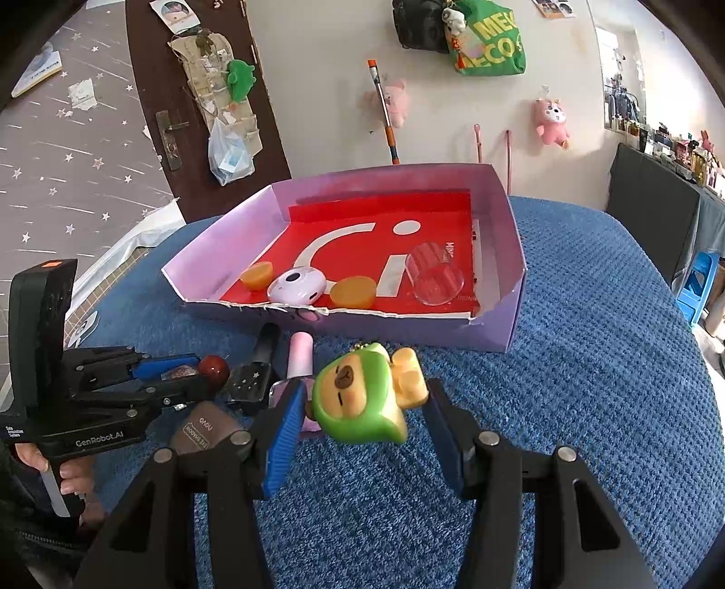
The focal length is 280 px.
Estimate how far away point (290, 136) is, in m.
1.301
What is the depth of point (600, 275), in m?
0.198
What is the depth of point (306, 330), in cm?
21.1
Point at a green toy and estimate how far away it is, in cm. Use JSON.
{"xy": [361, 393], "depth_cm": 9.6}
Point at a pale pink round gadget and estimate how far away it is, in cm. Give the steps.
Position in the image: (300, 285)
Opposite edges: (270, 285), (326, 285)
Size in pixels = 326 − 270 = 56 px
Real size ≈ 5.0 cm
Depth = focal length × real size / size in pixels = 280 × 5.0 / 56 = 25.0 cm
